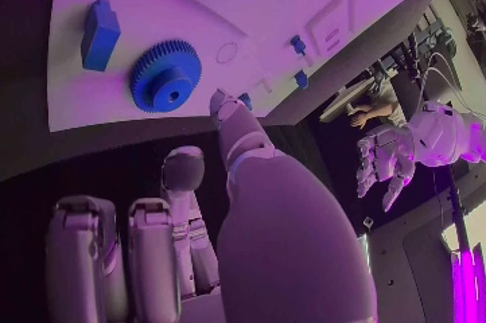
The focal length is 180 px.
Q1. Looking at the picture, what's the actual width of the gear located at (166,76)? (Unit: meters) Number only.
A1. 0.058

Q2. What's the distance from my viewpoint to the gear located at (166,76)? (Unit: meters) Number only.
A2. 0.120

